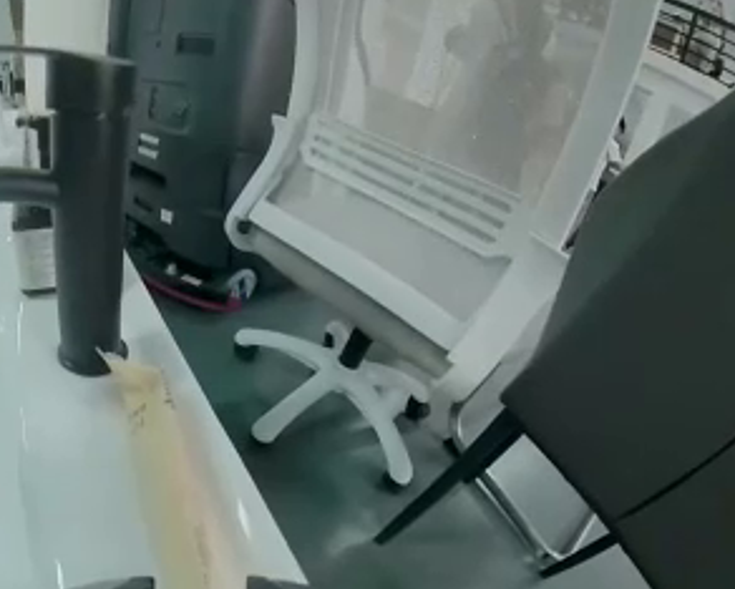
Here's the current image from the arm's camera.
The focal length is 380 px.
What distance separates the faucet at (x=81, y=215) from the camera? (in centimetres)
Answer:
14.8 centimetres
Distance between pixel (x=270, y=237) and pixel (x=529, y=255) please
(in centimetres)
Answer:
36.8 centimetres
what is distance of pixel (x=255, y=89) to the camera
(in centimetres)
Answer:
86.8 centimetres
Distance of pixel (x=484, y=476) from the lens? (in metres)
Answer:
0.917 metres
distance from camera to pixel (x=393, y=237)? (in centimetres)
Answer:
56.0 centimetres
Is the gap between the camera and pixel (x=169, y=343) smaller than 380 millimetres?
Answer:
yes
